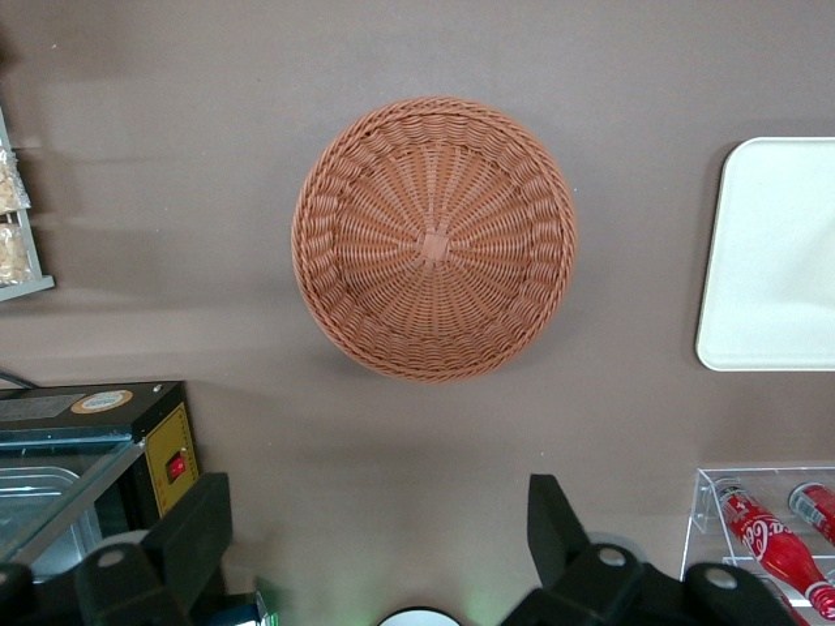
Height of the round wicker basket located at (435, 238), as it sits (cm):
5.5
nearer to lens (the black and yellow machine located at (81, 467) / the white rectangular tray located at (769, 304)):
black and yellow machine
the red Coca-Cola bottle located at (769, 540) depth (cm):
54.1
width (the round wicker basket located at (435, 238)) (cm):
28.9
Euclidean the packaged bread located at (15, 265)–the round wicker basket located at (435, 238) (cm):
46.1
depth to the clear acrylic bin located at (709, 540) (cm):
67.6
